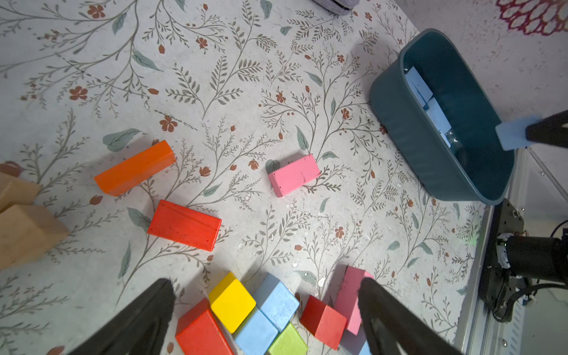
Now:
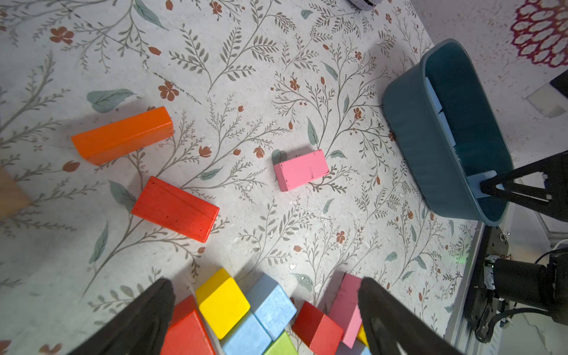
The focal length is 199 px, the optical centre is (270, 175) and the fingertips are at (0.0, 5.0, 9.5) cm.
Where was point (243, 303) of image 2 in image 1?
[250, 300]
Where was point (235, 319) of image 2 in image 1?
[243, 315]
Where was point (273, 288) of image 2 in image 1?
[275, 285]
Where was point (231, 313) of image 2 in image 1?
[239, 310]
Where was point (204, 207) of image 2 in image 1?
[208, 220]
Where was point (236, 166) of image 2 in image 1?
[233, 180]
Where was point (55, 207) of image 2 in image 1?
[87, 235]
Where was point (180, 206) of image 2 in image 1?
[187, 222]
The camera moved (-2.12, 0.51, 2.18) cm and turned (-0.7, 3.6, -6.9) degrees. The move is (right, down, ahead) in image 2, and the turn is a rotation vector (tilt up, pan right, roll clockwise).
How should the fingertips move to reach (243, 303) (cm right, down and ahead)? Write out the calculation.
In image 1: (250, 300)
Lens distortion: small
Corrected for the turn = (250, 300) rotated by (0.7, -3.6, 6.9) degrees = (223, 294)
Parallax in x = 223 − 243 = -20 px
Pixels from centre = 223 − 270 = -47 px
Depth = (focal length × move right − pixels from centre × move ahead) / parallax = (199 × (-2.12) − (-47) × 2.18) / (-20) = (-421.88 − (-102.46)) / (-20) = -319.42 / (-20) = 16.0 cm
Right of the camera ≈ -2.1 cm
Down from the camera ≈ 9.6 cm
From the fingertips = (right, down, depth) − fingertips = (-2.1, 9.6, 16.0) − (0.0, 5.0, 9.5) = (-2.1, 4.6, 6.5) cm
If I closed now, would that point be between the fingertips? no
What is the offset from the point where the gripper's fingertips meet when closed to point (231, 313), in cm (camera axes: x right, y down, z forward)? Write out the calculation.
In image 1: (239, 310)
Lens distortion: small, but non-square pixels can throw off triangulation
Depth ≈ 15.4 cm
Right of the camera ≈ -3.0 cm
Down from the camera ≈ 10.0 cm
From the fingertips = (right, down, depth) − fingertips = (-3.0, 10.0, 15.4) − (0.0, 5.0, 9.5) = (-3.0, 5.0, 5.9) cm
If I closed now, would that point be between the fingertips? no
